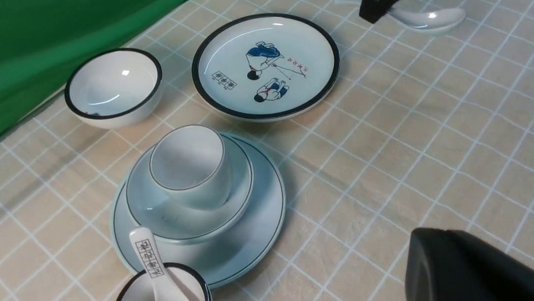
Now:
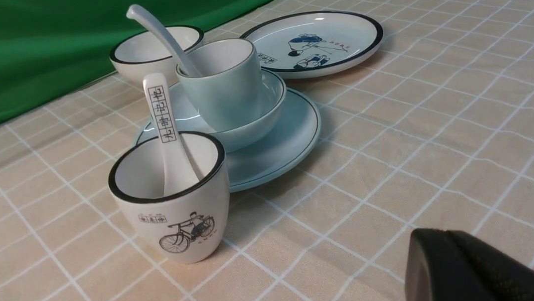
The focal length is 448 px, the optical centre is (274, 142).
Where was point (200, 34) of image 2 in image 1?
[157, 66]
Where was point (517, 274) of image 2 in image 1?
on the gripper
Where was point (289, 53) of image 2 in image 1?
[248, 75]
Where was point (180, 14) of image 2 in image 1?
[125, 10]
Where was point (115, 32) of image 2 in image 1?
[62, 45]
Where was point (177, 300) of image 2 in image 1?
out of view
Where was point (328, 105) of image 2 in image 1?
[289, 157]
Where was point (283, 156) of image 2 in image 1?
[254, 235]
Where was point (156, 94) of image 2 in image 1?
[143, 246]
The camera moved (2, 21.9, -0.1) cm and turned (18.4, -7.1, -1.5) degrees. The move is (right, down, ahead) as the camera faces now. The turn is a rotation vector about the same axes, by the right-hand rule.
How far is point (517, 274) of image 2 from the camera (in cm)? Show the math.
Same point in image 1: it moves with the camera, so can't triangulate
Estimated depth ≈ 9.2 cm
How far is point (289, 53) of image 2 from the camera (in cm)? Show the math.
Same point in image 1: (248, 75)
Lens distortion: small
Corrected for the turn = (248, 75) rotated by (-18.4, 7.1, 1.5) degrees = (304, 220)
Parallax in y = 220 − 53 = 167 px
Pixels from centre = 220 − 142 = 78 px
Depth = (focal length × move down − pixels from centre × move ahead) ÷ parallax = (448 × 21.9 − 78 × (-0.1)) ÷ 167 = (9811.2 − (-7.8)) ÷ 167 = 9819 ÷ 167 = 58.8 cm
